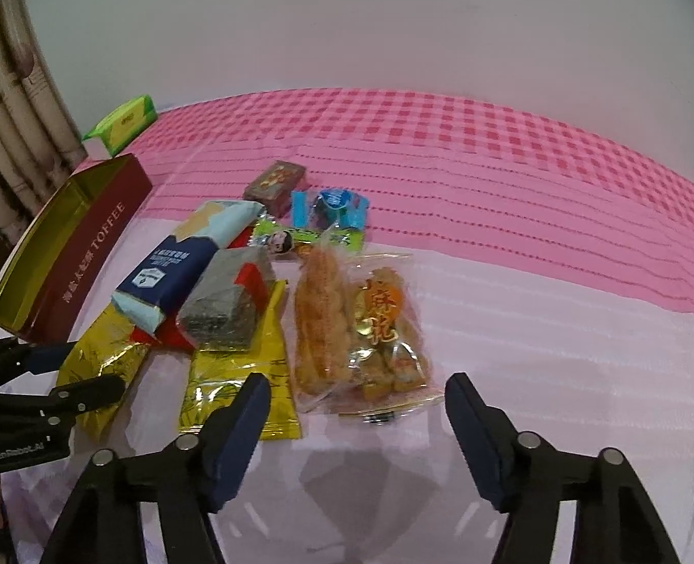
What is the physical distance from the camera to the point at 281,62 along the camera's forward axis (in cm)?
38.2

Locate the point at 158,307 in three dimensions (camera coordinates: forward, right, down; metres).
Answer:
(0.156, -0.107, 0.013)

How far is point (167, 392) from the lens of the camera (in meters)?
0.168

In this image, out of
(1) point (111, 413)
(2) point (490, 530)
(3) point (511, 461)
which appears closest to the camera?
(3) point (511, 461)

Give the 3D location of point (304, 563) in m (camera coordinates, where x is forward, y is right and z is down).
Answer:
(0.107, -0.023, 0.137)

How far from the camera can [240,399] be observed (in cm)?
9.0

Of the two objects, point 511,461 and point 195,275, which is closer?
point 511,461

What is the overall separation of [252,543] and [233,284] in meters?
0.136

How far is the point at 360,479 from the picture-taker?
132mm

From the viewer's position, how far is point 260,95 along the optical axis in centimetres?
41.8

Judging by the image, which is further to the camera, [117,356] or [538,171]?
[538,171]

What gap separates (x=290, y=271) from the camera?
0.688 ft

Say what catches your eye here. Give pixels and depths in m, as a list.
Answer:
- pink checked cloth (539,194): 0.228 m
- brown box (277,181): 0.233 m

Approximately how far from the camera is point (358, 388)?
141 mm

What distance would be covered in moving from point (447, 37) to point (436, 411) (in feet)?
1.313

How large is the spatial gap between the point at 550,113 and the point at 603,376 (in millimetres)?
341

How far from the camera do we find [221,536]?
0.382 ft

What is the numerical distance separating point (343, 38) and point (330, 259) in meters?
0.355
